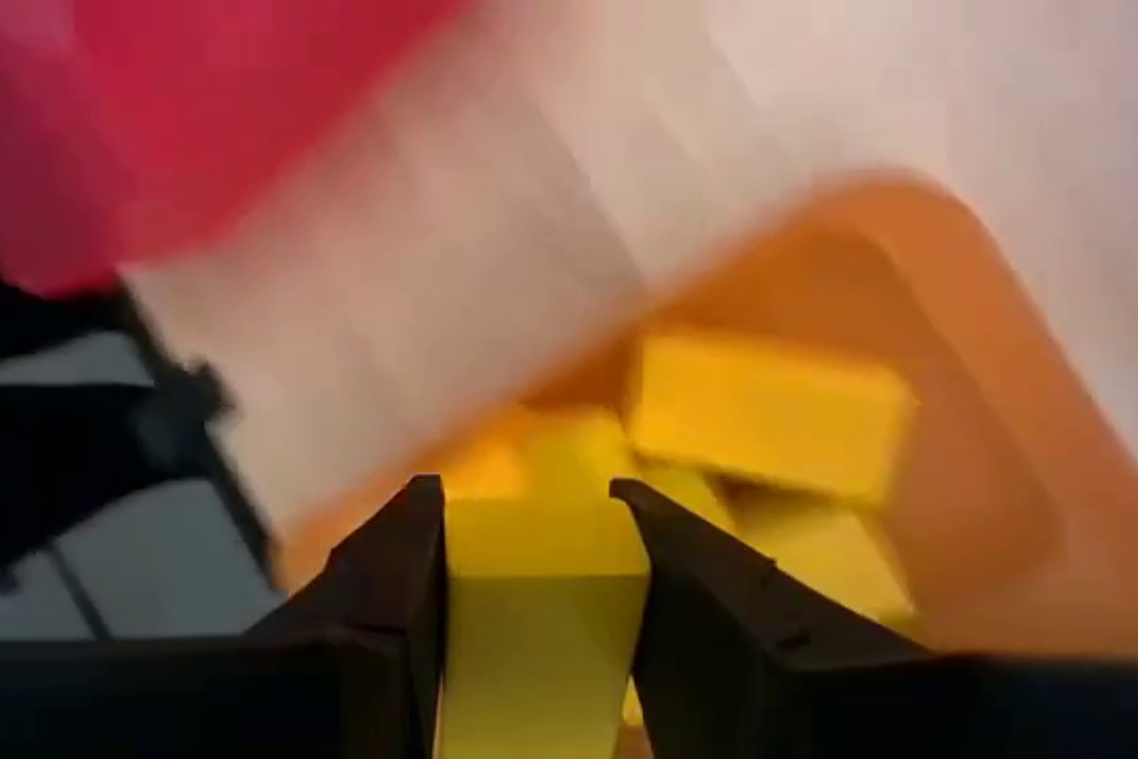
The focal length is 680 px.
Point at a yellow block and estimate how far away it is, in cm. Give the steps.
Pixel: (780, 414)
Opposite edges: (754, 477), (783, 346)
Size in the image = sqrt((783 - 754)^2 + (477 - 346)^2) = 134 px
Physical size ≈ 3.4 cm
Depth = focal length * physical size / size in the image = 680 * 3.4 / 134 = 17.3 cm
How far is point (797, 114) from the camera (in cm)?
17.5
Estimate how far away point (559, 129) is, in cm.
20.1
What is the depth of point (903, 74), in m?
0.16
